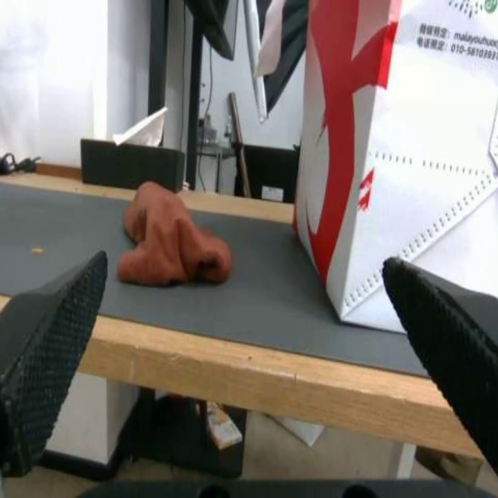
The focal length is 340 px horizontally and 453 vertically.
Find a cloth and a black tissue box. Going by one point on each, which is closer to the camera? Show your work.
Cloth: pixel (173, 253), depth ≈ 31.0 cm
Black tissue box: pixel (123, 167), depth ≈ 79.3 cm
Compare the depths: 31.0 < 79.3
Answer: cloth
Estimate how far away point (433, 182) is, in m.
0.242
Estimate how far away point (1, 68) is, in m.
0.918
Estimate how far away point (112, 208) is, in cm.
57.8
